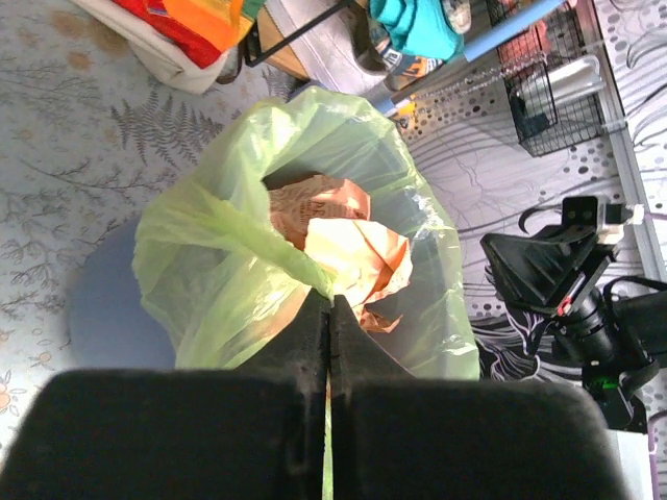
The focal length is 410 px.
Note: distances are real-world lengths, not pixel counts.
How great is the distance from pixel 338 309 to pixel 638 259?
0.813 m

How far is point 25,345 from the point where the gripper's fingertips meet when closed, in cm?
32.2

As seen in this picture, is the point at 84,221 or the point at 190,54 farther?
the point at 190,54

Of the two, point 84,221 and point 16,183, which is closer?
point 16,183

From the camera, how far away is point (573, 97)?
0.673m

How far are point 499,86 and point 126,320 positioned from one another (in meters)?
0.866

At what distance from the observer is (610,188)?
0.750 meters

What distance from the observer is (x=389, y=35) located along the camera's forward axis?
1.818 ft

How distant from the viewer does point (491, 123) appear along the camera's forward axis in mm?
892

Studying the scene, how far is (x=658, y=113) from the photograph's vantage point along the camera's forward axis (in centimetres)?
70.7

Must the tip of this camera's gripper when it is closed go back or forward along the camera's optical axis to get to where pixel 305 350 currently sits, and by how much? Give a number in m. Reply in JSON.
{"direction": "back", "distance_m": 0.060}

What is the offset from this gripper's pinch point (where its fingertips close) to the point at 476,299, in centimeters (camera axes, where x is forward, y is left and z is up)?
(75.0, -32.3, -7.9)

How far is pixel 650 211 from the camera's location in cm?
71.0

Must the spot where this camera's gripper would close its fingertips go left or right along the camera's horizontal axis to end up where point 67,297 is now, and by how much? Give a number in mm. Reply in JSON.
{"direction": "left", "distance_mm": 240}

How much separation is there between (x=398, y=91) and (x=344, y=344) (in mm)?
688

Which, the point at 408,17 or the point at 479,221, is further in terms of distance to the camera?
the point at 479,221

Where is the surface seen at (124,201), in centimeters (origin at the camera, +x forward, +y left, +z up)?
(42.6, 22.0, 5.9)

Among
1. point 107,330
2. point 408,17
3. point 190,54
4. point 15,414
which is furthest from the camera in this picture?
point 408,17

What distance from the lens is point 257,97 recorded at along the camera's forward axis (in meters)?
0.637

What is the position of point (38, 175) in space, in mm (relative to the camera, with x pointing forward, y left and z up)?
(364, 268, 75)

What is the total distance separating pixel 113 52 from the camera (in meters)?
0.446

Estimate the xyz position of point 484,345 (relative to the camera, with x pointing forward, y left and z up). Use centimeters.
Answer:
(88.6, -33.3, -19.4)

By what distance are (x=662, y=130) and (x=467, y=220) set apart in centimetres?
37.5

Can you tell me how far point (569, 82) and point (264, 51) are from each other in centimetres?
50.0

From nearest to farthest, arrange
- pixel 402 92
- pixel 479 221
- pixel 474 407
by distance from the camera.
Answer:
pixel 474 407
pixel 402 92
pixel 479 221

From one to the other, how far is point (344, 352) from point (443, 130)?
968 mm

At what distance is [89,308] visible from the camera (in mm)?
377
